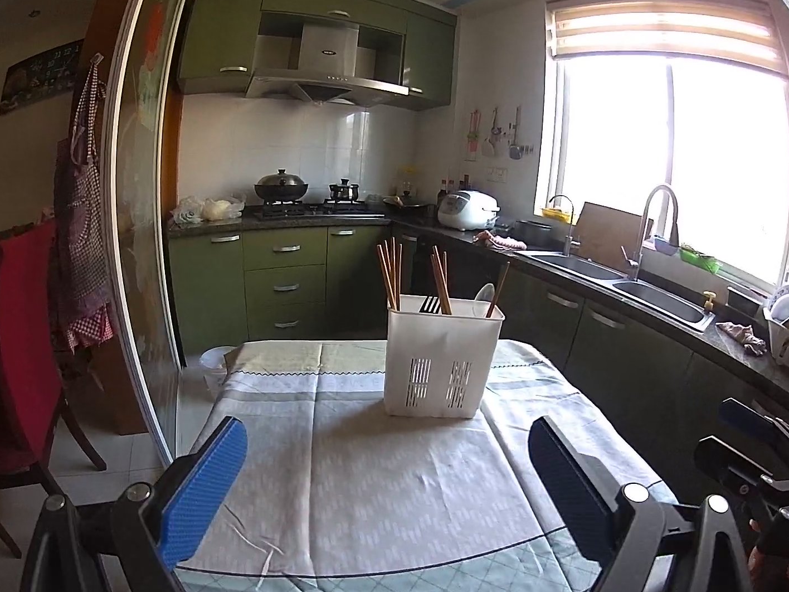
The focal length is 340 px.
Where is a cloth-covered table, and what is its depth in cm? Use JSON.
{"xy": [379, 495], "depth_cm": 34.1}
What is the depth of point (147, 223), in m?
1.099
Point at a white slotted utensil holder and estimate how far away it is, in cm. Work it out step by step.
Position in the image: (443, 359)
Edge pixels: (386, 354), (491, 361)
Size in the image = √((491 - 386)² + (361 - 354)²) = 105 px
True size ≈ 13.6 cm
Distance from the camera = focal length × true size / size in the image = 340 × 13.6 / 105 = 44.0 cm
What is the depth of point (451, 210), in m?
1.734
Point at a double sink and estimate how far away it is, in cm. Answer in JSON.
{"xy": [652, 289], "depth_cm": 106.4}
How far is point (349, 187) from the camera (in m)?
2.026
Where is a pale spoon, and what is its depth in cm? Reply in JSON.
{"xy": [483, 294], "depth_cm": 44.8}
